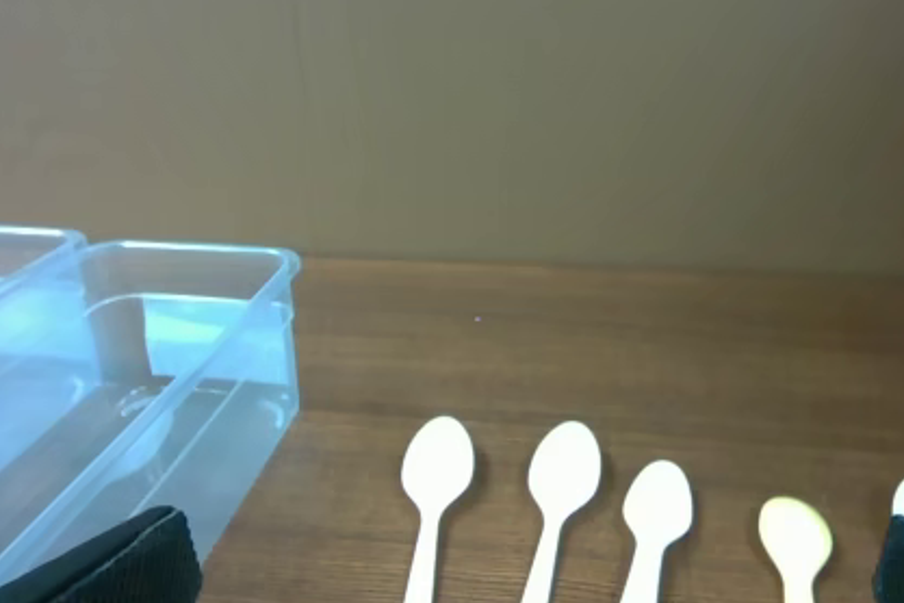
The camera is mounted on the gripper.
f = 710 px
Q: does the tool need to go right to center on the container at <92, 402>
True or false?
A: false
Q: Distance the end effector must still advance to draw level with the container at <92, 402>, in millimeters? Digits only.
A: 288
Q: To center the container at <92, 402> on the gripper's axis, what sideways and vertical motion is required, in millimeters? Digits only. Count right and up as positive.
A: -275, -172
